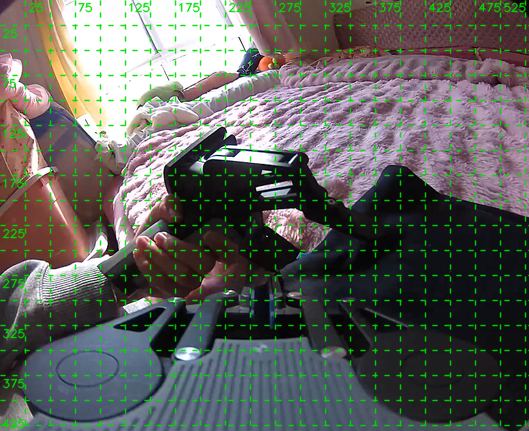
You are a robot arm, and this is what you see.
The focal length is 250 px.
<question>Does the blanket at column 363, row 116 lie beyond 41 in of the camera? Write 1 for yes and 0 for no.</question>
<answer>0</answer>
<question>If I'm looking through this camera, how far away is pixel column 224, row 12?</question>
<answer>Looks like 69.7 in.</answer>
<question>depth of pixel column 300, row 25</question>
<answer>Maybe 57.0 in.</answer>
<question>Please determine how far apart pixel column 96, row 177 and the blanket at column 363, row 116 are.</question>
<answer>Looks like 48.4 in.</answer>
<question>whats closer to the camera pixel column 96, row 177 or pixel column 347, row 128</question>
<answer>Pixel column 347, row 128 is closer.</answer>
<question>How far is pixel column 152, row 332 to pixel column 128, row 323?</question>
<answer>Best guess: 0.5 in.</answer>
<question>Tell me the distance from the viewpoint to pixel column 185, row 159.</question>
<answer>It's roughly 7.9 in from the lens.</answer>
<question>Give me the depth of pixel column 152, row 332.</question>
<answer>About 2.5 in from the camera.</answer>
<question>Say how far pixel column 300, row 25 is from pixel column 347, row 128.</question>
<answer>I'd say 66.6 in.</answer>
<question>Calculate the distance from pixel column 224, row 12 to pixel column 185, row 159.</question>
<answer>Approximately 101.1 in.</answer>
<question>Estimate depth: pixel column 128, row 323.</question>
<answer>It's about 2.7 in away.</answer>
